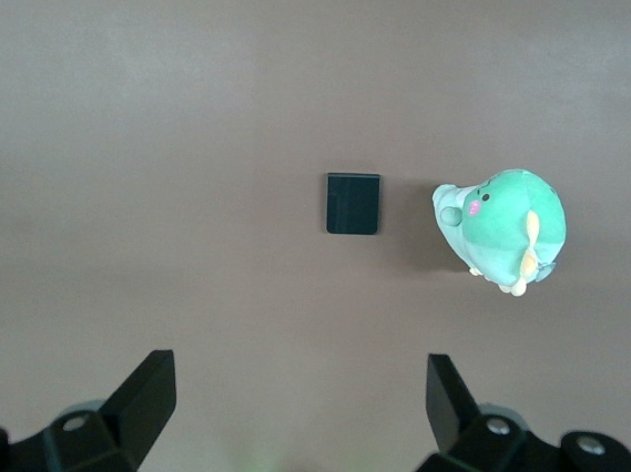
Prompt: How should the jaws travel relative to themselves to get to the green plush toy at (504, 225)?
a: right by 18.4 cm, up by 1.1 cm, forward by 26.5 cm
b: left by 18.4 cm, up by 1.1 cm, forward by 26.5 cm
Response: a

